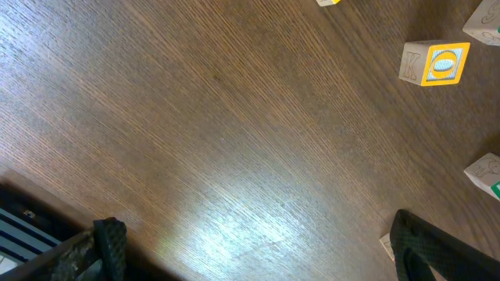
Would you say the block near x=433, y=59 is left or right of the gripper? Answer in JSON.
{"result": "right"}
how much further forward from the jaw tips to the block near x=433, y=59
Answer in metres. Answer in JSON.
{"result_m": 0.124}
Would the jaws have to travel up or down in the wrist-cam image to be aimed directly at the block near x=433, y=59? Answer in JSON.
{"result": "up"}
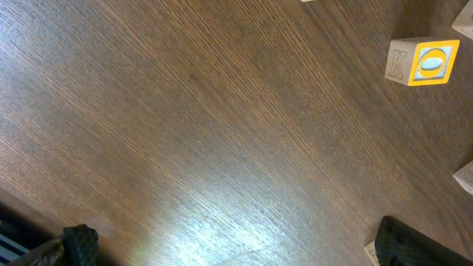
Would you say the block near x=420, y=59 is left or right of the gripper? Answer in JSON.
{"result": "right"}
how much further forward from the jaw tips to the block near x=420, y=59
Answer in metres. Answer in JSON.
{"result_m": 0.124}
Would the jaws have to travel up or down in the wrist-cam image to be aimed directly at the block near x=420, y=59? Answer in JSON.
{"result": "up"}
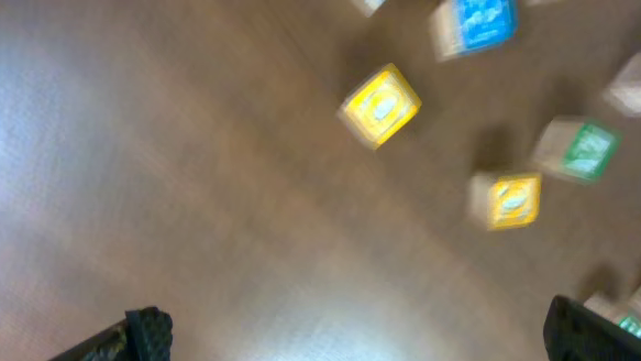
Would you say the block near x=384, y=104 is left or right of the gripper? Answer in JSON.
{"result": "right"}
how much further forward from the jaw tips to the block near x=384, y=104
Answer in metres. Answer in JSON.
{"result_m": 0.135}
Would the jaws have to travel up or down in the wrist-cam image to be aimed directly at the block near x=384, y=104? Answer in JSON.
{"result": "up"}
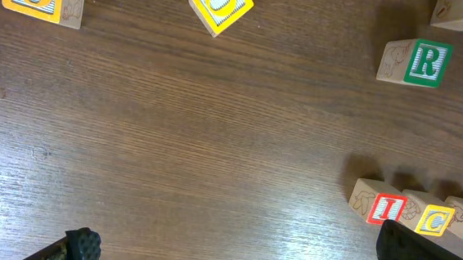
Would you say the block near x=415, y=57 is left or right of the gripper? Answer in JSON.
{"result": "right"}
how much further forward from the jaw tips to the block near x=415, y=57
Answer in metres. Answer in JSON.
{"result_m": 0.126}
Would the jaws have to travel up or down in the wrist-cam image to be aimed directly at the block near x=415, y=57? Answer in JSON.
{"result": "up"}
